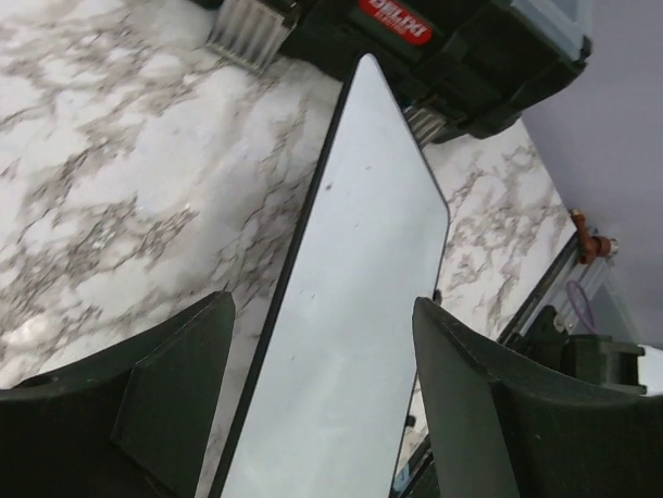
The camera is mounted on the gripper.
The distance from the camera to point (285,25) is 408 mm.
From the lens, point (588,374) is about 524 mm away.
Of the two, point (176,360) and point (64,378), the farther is point (176,360).
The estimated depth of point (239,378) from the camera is 418 mm.
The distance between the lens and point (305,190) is 484 mm.
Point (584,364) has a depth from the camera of 533 mm.
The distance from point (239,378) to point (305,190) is 213 mm.
